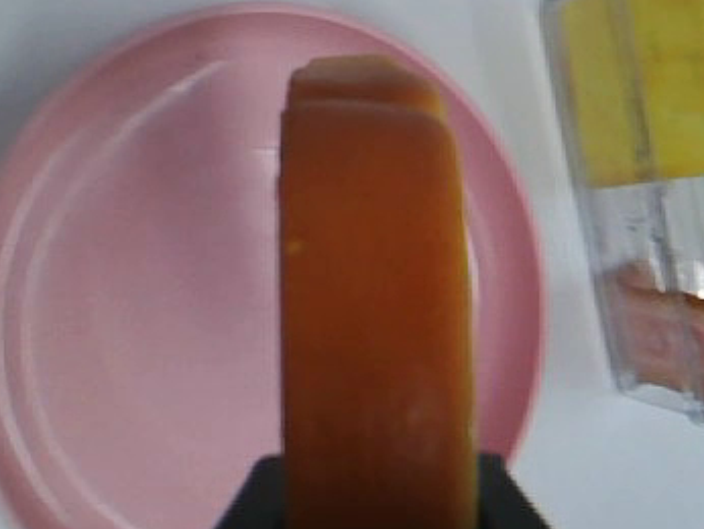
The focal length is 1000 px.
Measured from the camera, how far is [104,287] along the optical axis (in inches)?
12.83

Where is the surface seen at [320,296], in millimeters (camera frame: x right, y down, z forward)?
(-3, 3, 92)

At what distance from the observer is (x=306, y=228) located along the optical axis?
93 mm

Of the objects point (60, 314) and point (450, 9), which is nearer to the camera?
point (60, 314)

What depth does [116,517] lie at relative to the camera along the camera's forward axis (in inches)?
12.80

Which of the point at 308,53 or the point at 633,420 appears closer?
the point at 308,53

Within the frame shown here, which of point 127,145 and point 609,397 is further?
point 609,397

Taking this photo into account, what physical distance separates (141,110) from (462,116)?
11.4 cm

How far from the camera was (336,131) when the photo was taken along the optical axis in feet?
0.326

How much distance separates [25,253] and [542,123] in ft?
0.714

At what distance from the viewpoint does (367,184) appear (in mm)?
96

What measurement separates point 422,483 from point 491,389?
0.295 meters

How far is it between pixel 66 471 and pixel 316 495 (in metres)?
0.246

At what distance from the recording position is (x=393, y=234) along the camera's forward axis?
94mm

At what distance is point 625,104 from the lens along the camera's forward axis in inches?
15.10

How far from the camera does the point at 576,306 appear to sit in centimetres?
42.8

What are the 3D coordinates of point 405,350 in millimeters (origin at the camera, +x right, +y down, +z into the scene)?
(5, 8, 92)

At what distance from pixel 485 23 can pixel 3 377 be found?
23.0 centimetres

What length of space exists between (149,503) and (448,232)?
0.261m

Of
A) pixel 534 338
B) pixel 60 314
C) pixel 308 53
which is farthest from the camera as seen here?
pixel 534 338

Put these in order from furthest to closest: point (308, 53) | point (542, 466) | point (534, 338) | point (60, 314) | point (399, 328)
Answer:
1. point (542, 466)
2. point (534, 338)
3. point (308, 53)
4. point (60, 314)
5. point (399, 328)

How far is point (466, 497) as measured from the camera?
0.309 ft

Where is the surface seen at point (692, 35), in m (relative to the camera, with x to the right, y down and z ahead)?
(0.119, -0.080, 0.351)
